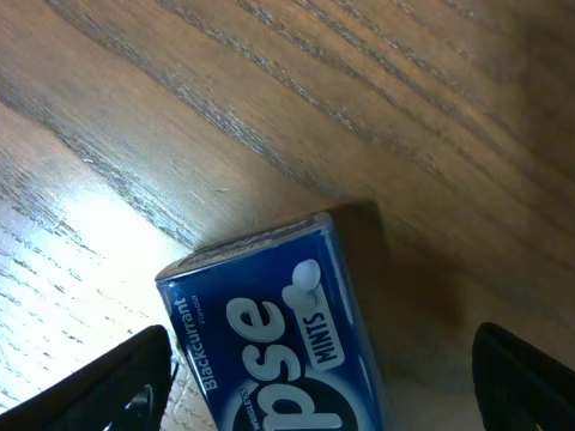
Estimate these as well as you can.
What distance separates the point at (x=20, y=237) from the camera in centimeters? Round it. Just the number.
11
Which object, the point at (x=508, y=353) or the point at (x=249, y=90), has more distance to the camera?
point at (x=249, y=90)
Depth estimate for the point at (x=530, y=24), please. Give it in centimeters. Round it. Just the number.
9
